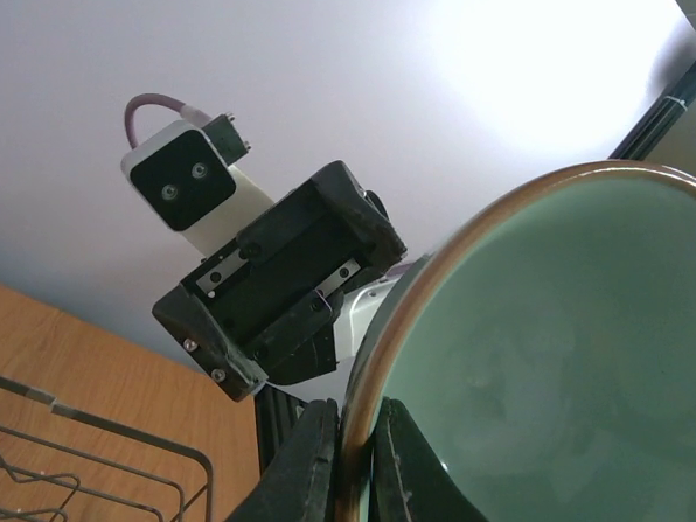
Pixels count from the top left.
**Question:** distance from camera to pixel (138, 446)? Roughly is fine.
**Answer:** 53cm.

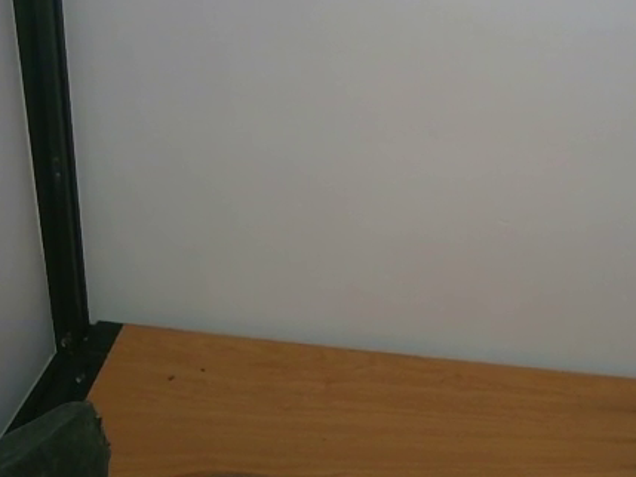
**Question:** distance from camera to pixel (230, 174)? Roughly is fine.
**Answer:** 61cm.

